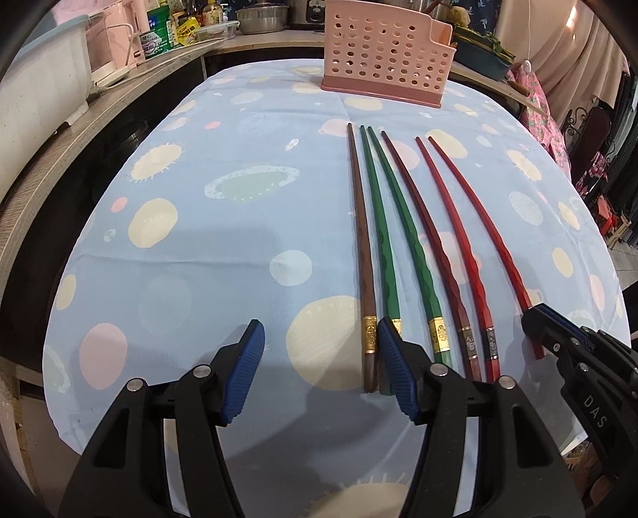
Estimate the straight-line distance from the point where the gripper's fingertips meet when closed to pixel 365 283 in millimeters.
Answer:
34

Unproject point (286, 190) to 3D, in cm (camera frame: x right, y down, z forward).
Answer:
(-2.5, -5.0, 17.5)

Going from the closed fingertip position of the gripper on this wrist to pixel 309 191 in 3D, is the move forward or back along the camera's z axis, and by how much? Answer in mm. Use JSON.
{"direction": "forward", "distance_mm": 45}

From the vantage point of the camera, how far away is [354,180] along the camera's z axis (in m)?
0.182

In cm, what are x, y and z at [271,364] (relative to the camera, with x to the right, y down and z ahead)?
(-2.4, 5.3, 11.3)

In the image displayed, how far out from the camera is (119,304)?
0.399 ft

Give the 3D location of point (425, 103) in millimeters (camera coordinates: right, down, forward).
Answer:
(157, -230, 286)

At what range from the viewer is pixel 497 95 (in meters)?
0.517

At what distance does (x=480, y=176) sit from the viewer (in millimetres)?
202

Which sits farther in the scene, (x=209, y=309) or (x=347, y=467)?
(x=209, y=309)

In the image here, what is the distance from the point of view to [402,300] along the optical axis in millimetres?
133

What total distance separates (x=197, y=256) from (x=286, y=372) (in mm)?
90

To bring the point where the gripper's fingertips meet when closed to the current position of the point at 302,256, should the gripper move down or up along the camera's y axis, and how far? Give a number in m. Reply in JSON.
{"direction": "up", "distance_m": 0.036}

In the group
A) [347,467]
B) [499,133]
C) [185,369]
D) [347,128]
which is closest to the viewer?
[347,467]

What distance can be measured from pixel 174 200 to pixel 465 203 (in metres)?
0.241

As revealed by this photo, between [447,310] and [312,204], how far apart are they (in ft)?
0.370

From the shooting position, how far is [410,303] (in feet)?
0.433

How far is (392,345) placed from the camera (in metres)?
0.094

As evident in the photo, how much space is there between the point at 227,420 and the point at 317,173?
0.569ft

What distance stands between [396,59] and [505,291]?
12.12 inches

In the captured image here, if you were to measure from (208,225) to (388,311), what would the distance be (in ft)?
0.424

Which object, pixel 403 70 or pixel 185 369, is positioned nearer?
pixel 185 369

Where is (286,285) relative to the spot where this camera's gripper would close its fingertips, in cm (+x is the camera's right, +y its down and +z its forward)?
(-1.8, -2.0, 0.6)

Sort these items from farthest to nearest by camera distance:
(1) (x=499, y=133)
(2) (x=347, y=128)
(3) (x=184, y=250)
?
1. (1) (x=499, y=133)
2. (2) (x=347, y=128)
3. (3) (x=184, y=250)

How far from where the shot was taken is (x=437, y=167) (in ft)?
0.656

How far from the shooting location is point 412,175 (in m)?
0.191

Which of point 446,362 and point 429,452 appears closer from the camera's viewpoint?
point 429,452
